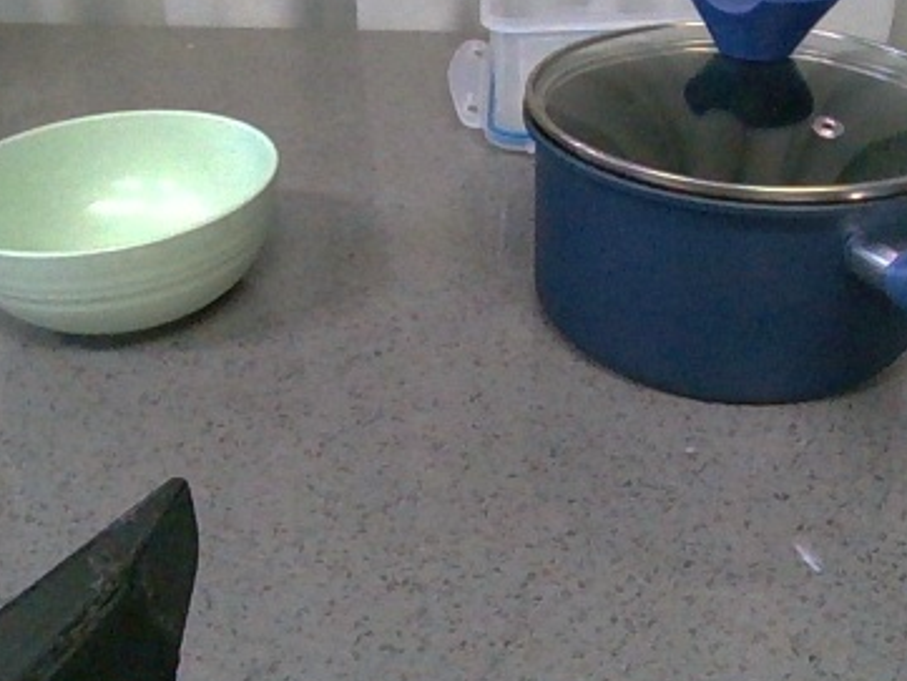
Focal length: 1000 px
Would the gripper have to move left or right to meet the blue handle located at x=760, y=8? Reply in plain English.
For the blue handle located at x=760, y=8, it's right.

The green bowl located at x=106, y=222: nearer than 55 centimetres to the end effector's fingertips? Return a boolean.
true

How far in the gripper's pointing direction does the blue handle located at x=760, y=8 lie beyond the fingertips? Reply in plain English.
About 26.3 centimetres along the axis.

